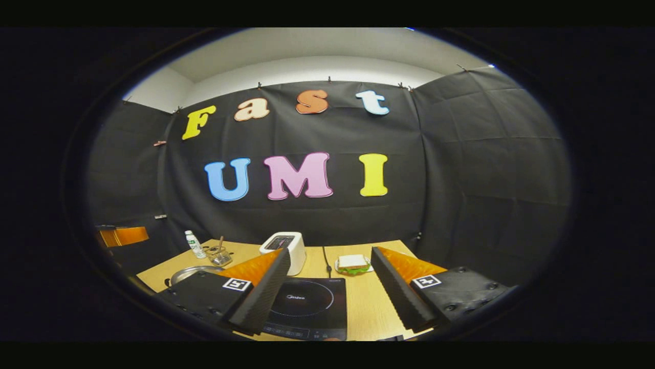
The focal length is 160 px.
(1) How much farther off is point (x=449, y=188) than point (x=280, y=299)?
Solution: 36.1 cm
(2) How much farther off is point (x=293, y=248) than the cooktop at (x=307, y=306)?
Solution: 22.5 cm
(3) How much farther off is the sandwich plate at (x=352, y=263) than point (x=289, y=304)?
Solution: 22.0 cm
(4) How much farther off is point (x=232, y=261) than point (x=326, y=308)?
Solution: 31.4 cm
(5) Has point (x=222, y=199) got more than 43 cm of space between it and the camera?
Solution: Yes
